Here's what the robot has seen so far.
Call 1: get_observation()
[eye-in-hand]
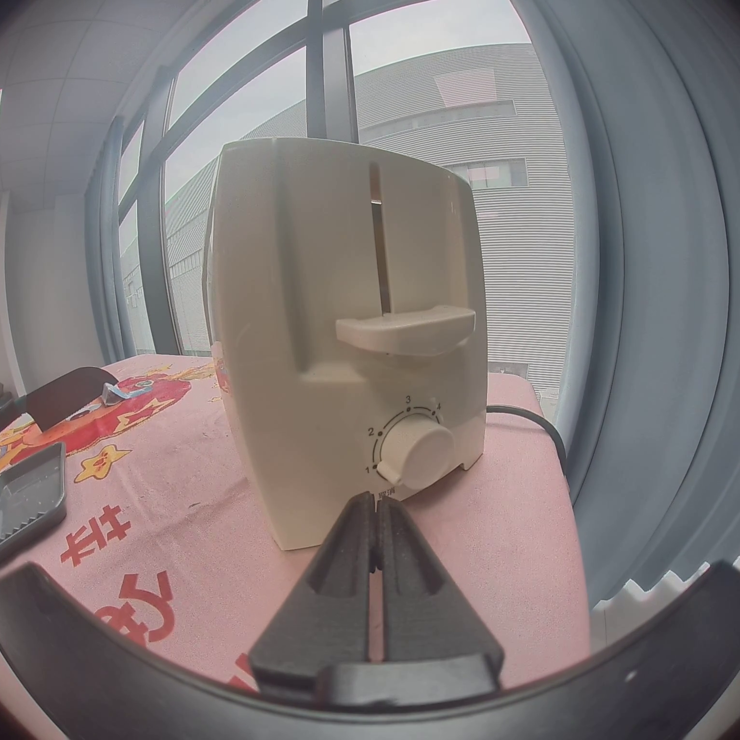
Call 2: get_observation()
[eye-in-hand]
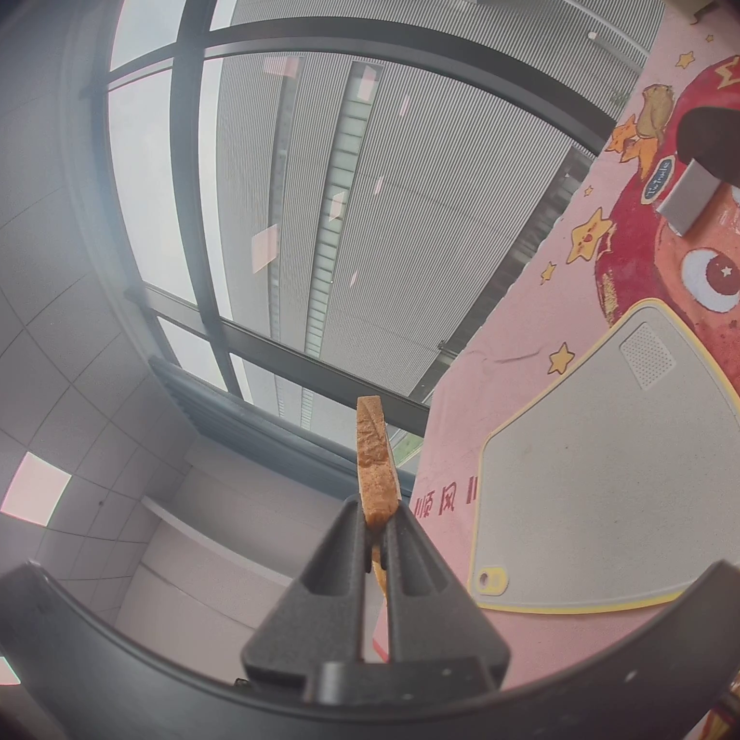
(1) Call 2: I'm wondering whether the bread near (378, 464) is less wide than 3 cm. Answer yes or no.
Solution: Yes.
